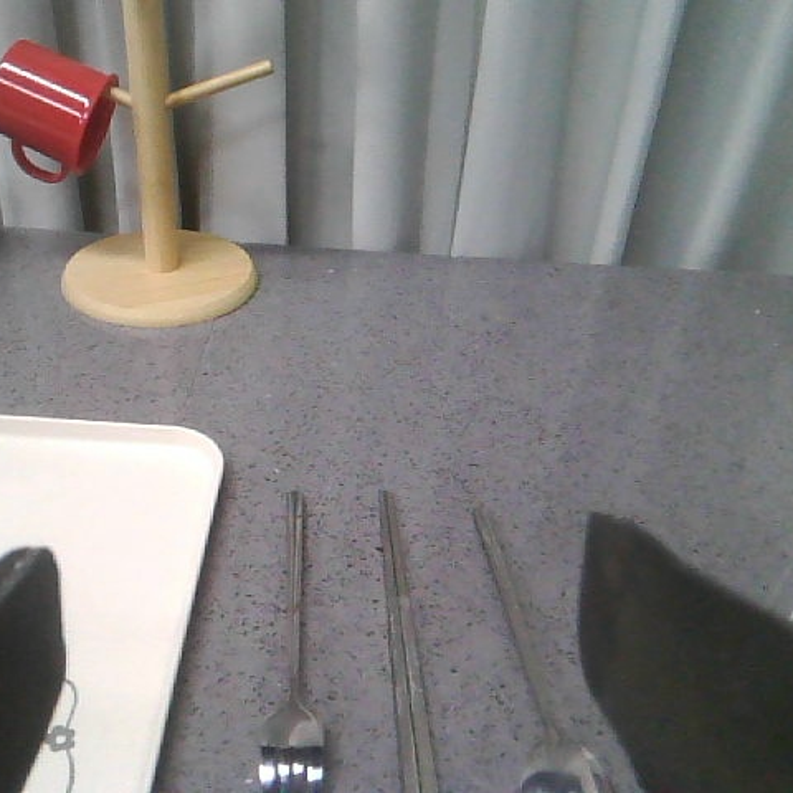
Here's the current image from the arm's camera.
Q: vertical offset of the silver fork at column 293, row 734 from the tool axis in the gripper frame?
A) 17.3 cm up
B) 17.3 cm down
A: B) 17.3 cm down
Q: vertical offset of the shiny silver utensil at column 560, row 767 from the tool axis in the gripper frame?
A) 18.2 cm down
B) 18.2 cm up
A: A) 18.2 cm down
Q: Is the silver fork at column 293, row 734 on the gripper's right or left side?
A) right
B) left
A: B) left
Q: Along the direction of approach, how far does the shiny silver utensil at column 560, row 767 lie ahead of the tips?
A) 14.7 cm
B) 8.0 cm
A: A) 14.7 cm
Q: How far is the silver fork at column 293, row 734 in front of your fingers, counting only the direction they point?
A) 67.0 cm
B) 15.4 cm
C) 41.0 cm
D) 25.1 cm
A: B) 15.4 cm
